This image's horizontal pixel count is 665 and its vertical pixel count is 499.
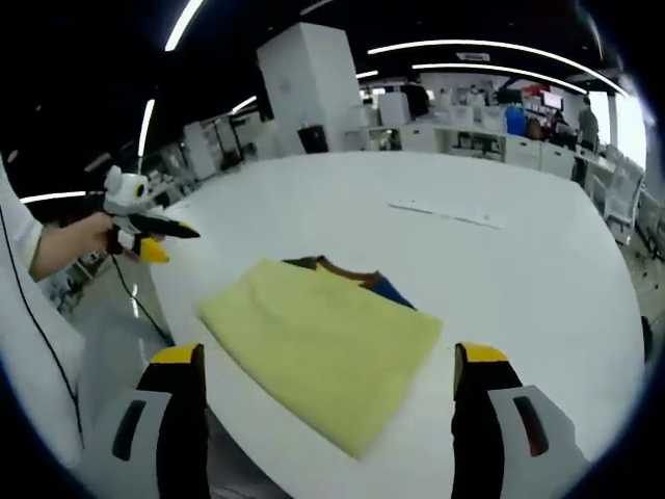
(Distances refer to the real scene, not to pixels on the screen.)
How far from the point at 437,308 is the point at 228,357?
314 millimetres

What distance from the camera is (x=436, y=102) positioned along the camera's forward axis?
15.133 feet

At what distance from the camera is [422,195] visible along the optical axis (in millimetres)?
562

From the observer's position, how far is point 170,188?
4.28 m

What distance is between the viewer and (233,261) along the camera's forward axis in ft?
1.64

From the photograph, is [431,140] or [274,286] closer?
[274,286]

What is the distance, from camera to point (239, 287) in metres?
0.41

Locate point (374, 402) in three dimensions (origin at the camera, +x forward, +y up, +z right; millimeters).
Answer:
(190, -162, 49)

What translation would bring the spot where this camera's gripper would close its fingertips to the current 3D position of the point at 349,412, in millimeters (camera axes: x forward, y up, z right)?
(62, -119, 11)

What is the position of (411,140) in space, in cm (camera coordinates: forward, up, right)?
(205.3, 117.9, 89.8)

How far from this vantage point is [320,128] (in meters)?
2.60

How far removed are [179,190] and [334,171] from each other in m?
5.37

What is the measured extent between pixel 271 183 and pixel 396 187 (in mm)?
623

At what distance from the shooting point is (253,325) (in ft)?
1.06

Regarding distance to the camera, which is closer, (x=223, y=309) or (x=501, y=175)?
(x=223, y=309)

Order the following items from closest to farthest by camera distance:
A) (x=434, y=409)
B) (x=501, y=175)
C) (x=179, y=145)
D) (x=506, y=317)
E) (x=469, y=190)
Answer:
(x=434, y=409), (x=506, y=317), (x=469, y=190), (x=501, y=175), (x=179, y=145)

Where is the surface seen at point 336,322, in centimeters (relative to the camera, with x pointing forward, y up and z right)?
(29.0, -9.9, 1.0)

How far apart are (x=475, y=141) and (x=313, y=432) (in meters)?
4.80

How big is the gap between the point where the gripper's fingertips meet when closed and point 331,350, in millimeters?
153

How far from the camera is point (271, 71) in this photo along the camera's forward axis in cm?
247.7

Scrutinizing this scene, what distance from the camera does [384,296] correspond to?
31.1cm

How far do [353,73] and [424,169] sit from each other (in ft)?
10.16

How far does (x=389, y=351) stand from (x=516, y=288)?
0.23 m

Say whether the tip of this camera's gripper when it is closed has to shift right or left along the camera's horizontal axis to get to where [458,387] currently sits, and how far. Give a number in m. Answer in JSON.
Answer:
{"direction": "right", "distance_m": 0.047}

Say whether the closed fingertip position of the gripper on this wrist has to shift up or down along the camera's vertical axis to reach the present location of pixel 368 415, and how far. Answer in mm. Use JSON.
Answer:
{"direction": "down", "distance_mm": 118}

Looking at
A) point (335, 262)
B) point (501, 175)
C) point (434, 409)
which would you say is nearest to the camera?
point (434, 409)

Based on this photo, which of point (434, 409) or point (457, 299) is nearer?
point (434, 409)
